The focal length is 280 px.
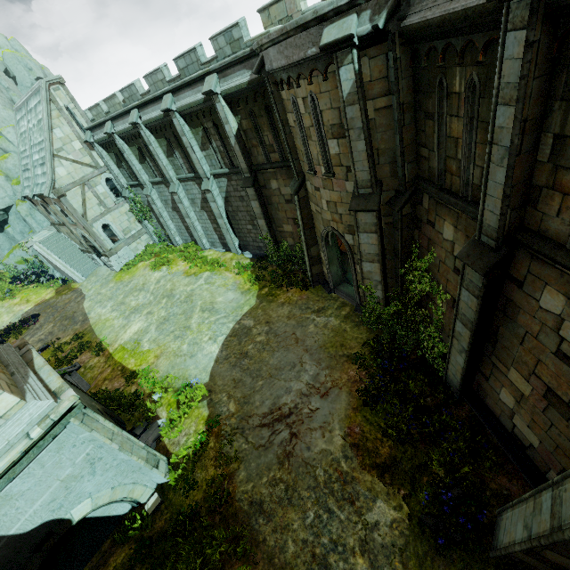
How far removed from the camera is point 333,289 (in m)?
14.5

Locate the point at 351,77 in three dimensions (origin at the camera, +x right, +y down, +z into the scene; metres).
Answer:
(1.70, -5.32, 7.29)

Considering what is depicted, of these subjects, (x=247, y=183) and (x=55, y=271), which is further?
(x=55, y=271)

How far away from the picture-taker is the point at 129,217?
83.3 ft

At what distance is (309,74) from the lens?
8.10 metres

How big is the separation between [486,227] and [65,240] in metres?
34.1

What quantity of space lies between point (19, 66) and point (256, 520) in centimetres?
6160

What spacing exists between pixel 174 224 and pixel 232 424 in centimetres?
1820

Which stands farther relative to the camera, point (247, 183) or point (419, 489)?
point (247, 183)

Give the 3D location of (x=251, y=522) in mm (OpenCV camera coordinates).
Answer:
(-964, 6851, 8227)

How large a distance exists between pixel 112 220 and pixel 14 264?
60.5 ft

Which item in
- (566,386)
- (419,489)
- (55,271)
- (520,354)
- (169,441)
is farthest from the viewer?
(55,271)

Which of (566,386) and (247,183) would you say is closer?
(566,386)

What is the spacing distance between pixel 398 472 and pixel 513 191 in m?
7.68

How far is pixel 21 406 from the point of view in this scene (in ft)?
21.6

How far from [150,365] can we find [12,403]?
25.8 ft

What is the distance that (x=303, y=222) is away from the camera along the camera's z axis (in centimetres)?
1309

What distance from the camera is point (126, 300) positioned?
68.6ft

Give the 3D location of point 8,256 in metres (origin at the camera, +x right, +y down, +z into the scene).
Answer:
(-31.35, -3.18, 32.31)

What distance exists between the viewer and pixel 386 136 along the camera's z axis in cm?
812

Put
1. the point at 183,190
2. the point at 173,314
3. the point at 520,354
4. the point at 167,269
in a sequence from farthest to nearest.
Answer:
the point at 167,269, the point at 183,190, the point at 173,314, the point at 520,354

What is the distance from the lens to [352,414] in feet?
31.9

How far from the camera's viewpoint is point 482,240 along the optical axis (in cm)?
615
